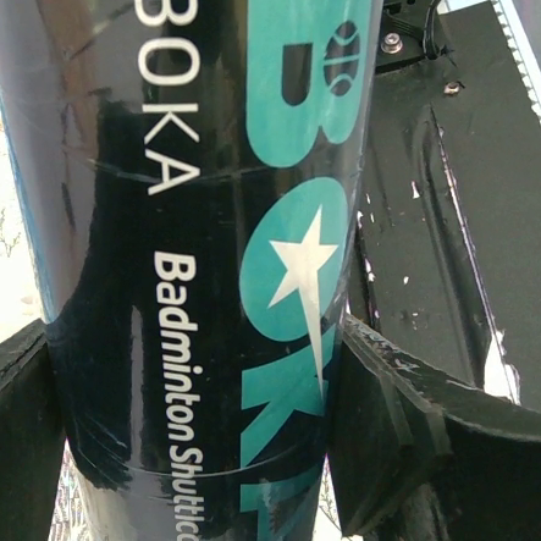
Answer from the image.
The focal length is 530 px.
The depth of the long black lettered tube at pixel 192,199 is 7 cm.
